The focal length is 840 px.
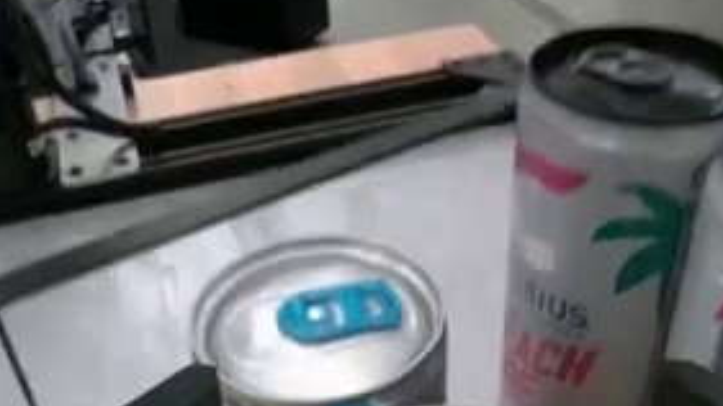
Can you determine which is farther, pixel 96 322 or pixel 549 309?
pixel 96 322

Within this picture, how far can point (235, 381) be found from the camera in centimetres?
15.3

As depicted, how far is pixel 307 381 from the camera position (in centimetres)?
15.1

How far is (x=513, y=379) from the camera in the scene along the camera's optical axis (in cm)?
25.3

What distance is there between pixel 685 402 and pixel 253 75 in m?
0.629

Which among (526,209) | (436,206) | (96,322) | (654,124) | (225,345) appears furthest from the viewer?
(436,206)

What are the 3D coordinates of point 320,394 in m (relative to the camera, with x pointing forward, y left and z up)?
(0.148, 0.007, -0.035)

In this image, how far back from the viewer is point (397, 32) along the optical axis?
2934mm

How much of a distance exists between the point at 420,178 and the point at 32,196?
0.819 ft

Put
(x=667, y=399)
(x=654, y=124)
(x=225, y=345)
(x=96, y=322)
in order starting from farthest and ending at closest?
(x=96, y=322) > (x=654, y=124) > (x=225, y=345) > (x=667, y=399)

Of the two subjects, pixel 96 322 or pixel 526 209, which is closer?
pixel 526 209

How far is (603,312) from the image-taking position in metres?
0.210

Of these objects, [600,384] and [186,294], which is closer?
[600,384]

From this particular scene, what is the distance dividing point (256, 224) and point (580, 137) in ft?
1.138

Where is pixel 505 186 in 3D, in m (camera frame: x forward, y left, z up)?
(0.540, -0.092, 0.010)

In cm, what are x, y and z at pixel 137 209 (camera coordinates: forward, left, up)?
(53.8, 14.4, -0.5)

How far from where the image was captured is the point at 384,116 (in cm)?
59.7

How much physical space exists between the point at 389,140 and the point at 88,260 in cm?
41.2

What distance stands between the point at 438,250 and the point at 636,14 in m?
2.756

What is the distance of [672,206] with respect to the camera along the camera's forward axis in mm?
189

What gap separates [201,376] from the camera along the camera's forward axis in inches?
3.95

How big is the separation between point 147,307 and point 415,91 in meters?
0.279

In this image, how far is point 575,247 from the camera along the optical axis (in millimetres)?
205
